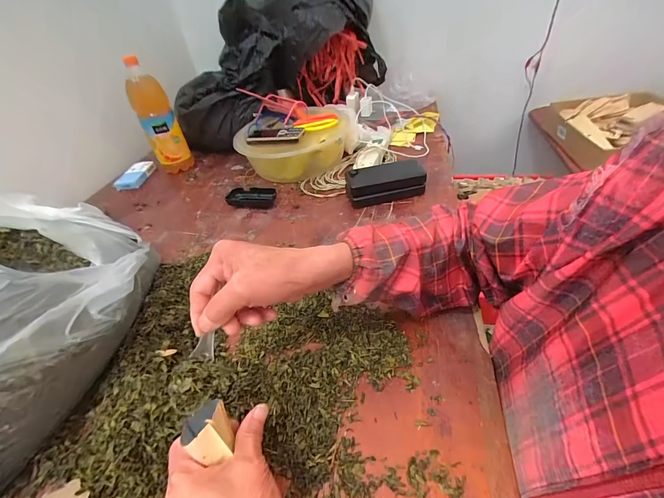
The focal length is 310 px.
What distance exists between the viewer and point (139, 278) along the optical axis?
0.45 metres

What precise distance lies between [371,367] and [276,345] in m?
0.13

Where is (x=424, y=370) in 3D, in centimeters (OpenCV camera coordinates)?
(11.0, 14.5, 37.0)

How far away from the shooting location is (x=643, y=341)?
191 millimetres

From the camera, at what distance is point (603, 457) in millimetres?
197

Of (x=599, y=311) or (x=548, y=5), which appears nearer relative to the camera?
(x=599, y=311)

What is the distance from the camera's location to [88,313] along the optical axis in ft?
1.04

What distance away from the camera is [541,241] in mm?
277

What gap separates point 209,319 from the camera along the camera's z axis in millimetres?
277

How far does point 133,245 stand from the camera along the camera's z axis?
46.7 centimetres

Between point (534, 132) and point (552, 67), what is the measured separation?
206 millimetres

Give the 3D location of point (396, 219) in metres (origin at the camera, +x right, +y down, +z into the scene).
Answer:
(0.121, -0.055, 0.585)

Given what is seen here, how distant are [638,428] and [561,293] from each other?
0.11m

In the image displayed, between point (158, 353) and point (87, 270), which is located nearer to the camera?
point (87, 270)

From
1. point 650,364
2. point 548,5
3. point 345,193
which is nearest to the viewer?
point 650,364

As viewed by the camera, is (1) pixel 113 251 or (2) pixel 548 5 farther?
(2) pixel 548 5

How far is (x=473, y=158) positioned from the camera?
123.0cm

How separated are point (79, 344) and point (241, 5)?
858 mm

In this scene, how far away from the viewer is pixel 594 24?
2.749 feet

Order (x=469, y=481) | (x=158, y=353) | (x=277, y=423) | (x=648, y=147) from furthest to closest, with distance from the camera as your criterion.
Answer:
(x=158, y=353)
(x=277, y=423)
(x=469, y=481)
(x=648, y=147)

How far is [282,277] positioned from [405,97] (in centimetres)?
86.0

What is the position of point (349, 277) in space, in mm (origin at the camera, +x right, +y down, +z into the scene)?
(19, 30, 321)

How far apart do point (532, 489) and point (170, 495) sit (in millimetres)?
286
